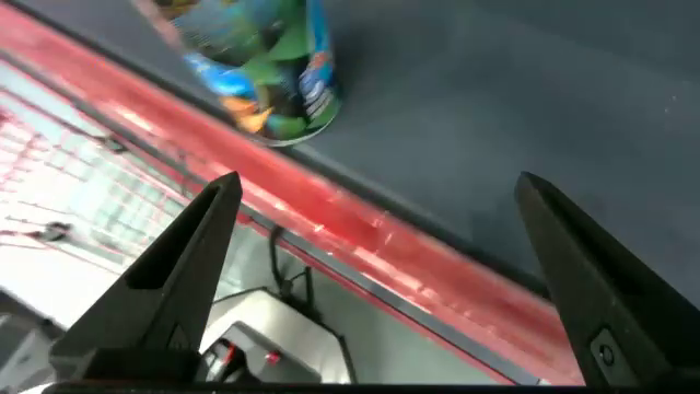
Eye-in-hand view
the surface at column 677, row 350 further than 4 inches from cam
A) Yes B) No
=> B
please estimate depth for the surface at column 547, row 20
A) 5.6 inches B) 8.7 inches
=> B
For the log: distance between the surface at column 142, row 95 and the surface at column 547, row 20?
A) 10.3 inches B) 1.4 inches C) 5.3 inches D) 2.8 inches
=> A
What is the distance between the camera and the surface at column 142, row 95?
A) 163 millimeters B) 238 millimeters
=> B
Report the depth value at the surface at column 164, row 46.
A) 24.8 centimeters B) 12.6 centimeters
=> A
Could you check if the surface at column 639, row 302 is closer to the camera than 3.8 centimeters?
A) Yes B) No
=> B
